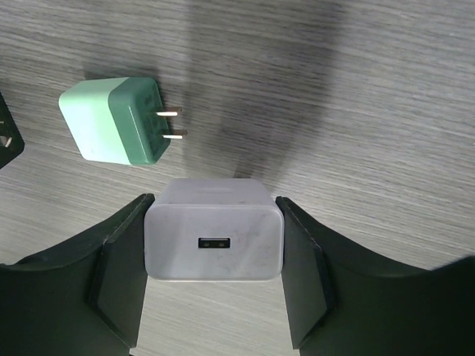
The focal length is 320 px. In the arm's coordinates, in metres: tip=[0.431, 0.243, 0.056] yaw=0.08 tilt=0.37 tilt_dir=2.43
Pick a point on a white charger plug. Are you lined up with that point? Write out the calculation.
White charger plug: at (212, 229)
Going straight down, the gripper lands at: (215, 197)
Gap right in the picture: about 0.007 m
Gap up in the picture: about 0.010 m (measured parallel to the ground, though from here the point appears below the landing spot)
Picture right, in the arm's axes = (cos(yaw), sin(yaw)) = (cos(0.08), sin(0.08)) = (0.997, 0.080)
Picture up, in the arm's axes = (-sin(yaw), cos(yaw)) = (-0.080, 0.997)
Move = gap right * picture right + gap up * picture up = 0.007 * (0.997, 0.080) + 0.010 * (-0.080, 0.997) = (0.006, 0.011) m
Goal = tip + move = (0.431, 0.243) + (0.006, 0.011) = (0.437, 0.254) m
Length of the move = sqrt(0.006^2 + 0.011^2) = 0.013 m
Lined up (within 0.02 m)? 0.013 < 0.02, so yes
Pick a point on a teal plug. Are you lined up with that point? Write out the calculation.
Teal plug: at (116, 117)
Going straight down, the gripper lands at: (215, 197)
Gap right in the picture: about -0.050 m
Gap up in the picture: about 0.031 m
Picture right, in the arm's axes = (cos(yaw), sin(yaw)) = (cos(0.08), sin(0.08)) = (0.997, 0.080)
Picture up, in the arm's axes = (-sin(yaw), cos(yaw)) = (-0.080, 0.997)
Move = gap right * picture right + gap up * picture up = -0.050 * (0.997, 0.080) + 0.031 * (-0.080, 0.997) = (-0.052, 0.027) m
Goal = tip + move = (0.431, 0.243) + (-0.052, 0.027) = (0.379, 0.270) m
Length of the move = sqrt((-0.052)^2 + 0.027^2) = 0.059 m
Lined up (within 0.02 m)? 0.059 >= 0.02, so no
